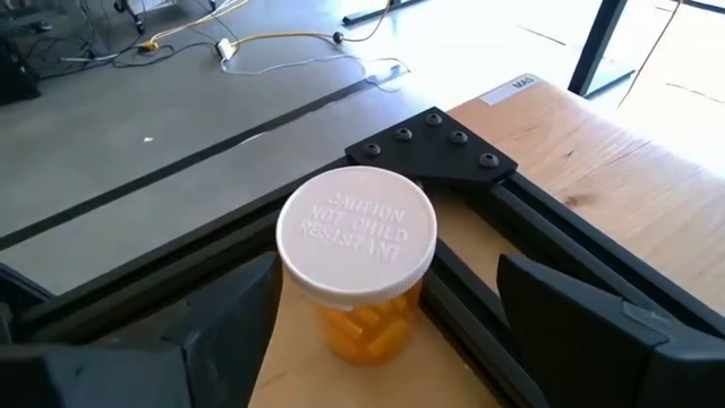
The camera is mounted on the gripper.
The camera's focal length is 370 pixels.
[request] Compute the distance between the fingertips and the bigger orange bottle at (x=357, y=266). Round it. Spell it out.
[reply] two centimetres
